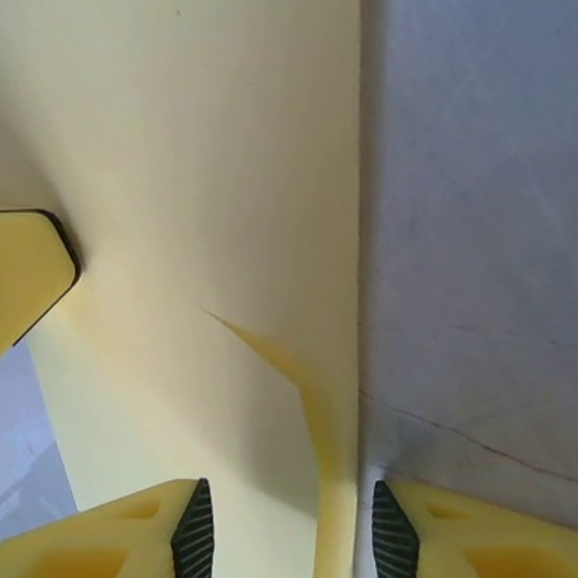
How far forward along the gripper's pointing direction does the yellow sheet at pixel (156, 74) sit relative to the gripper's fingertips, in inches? roughly 0.8 in
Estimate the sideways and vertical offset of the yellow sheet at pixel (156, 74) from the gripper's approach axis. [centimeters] left: 2.0 cm, up: 6.2 cm
